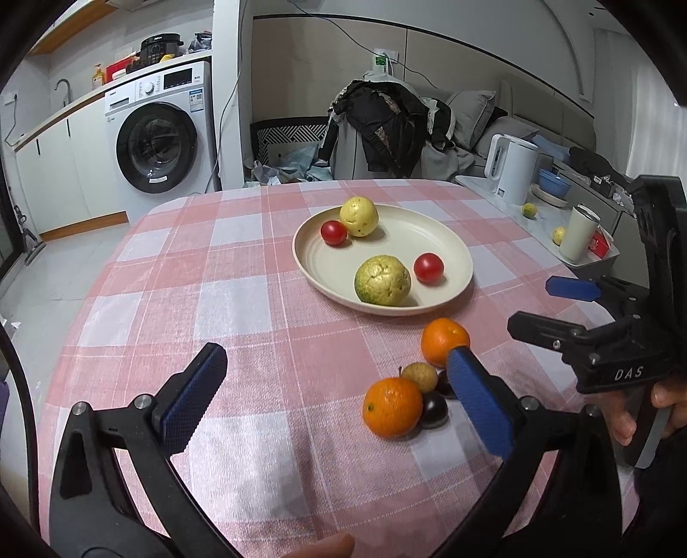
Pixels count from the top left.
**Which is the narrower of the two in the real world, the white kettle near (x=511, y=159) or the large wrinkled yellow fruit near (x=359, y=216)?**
large wrinkled yellow fruit

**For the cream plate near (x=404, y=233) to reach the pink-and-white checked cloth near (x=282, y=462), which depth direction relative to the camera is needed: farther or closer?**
closer

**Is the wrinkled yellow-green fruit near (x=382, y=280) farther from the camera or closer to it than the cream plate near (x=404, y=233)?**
closer

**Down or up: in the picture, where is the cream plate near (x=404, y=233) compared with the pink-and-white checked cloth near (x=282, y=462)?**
up

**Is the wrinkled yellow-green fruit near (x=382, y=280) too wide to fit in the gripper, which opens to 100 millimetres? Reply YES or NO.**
NO

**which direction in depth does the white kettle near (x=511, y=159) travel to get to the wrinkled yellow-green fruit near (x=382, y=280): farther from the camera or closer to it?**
closer

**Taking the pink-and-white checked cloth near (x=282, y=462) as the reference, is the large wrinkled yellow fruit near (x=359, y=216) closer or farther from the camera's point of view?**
farther

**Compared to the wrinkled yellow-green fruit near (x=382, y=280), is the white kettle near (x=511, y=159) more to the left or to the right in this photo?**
right

